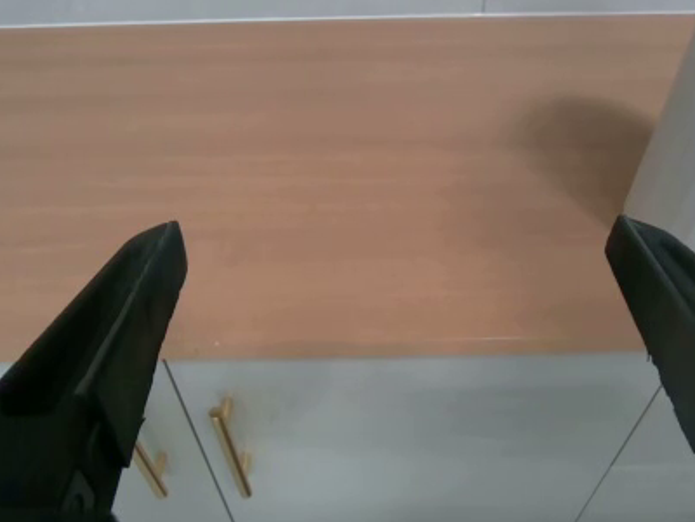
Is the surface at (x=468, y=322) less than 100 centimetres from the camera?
yes
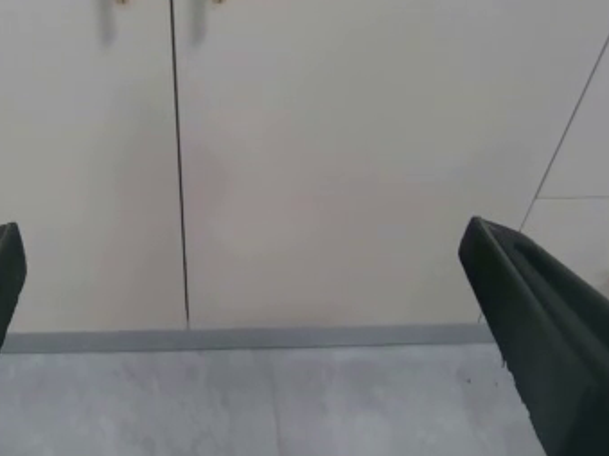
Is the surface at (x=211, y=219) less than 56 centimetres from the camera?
no
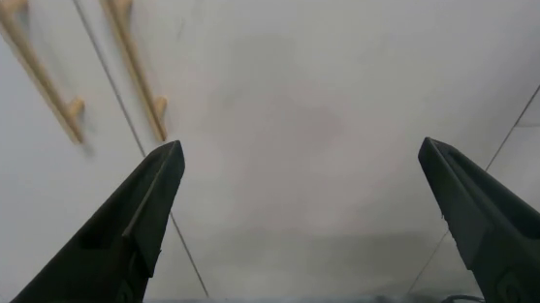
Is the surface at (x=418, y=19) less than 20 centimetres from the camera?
no
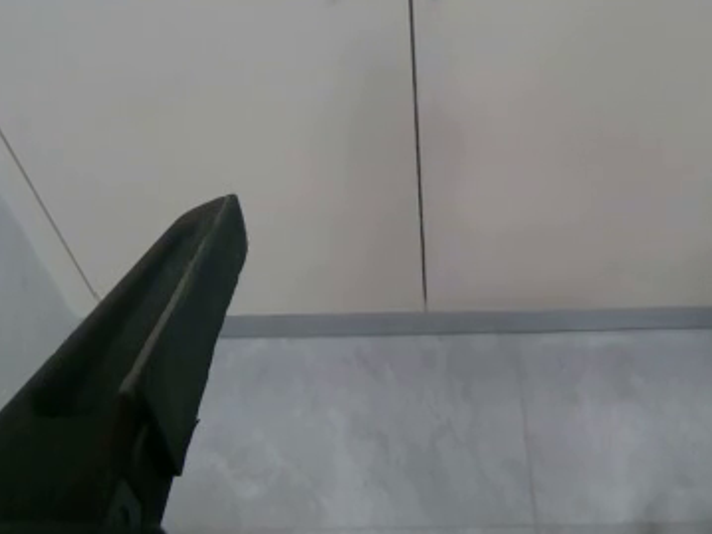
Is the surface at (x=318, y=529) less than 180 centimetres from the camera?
yes
